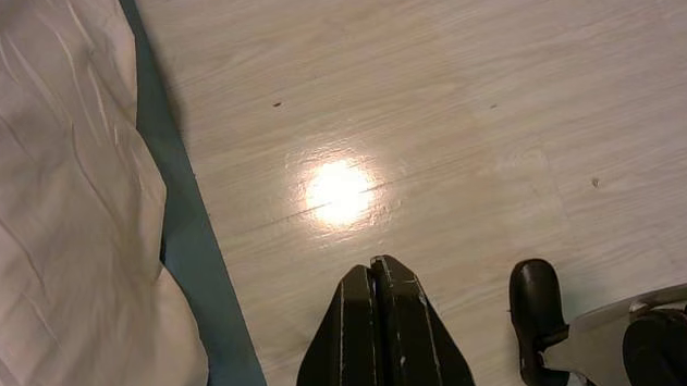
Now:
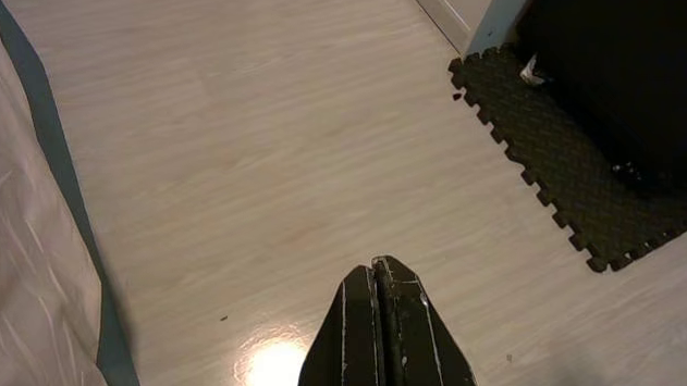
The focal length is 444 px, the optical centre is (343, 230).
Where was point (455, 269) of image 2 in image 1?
[555, 70]
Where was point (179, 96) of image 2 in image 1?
out of view
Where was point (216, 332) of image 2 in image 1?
[268, 118]
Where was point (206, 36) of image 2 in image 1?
out of view
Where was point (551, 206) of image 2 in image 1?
out of view
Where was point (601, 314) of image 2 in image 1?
out of view
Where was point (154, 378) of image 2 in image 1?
[205, 161]
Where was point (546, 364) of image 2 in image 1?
[638, 194]
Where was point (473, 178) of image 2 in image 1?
out of view
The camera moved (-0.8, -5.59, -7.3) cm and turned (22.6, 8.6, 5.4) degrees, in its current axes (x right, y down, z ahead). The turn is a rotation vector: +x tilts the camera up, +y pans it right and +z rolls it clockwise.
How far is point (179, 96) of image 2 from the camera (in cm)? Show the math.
Same point in image 1: out of view, so can't triangulate
Depth by eye ≈ 92.5 cm
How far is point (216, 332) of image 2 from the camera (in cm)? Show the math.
Same point in image 1: (268, 118)
Lens distortion: small
Without the rotation = (268, 118) rotated by (-22.6, -8.6, -5.4) degrees = (196, 306)
Shift in y = 306 - 332 = -26 px
Pixels from centre = 306 - 230 = 76 px
Depth = (focal length * move down - pixels from centre * move ahead) / shift = (444 * (-5.59) - 76 * (-7.3)) / (-26) = (-2481.96 - (-554.8)) / (-26) = -1927.16 / (-26) = 74.1 cm
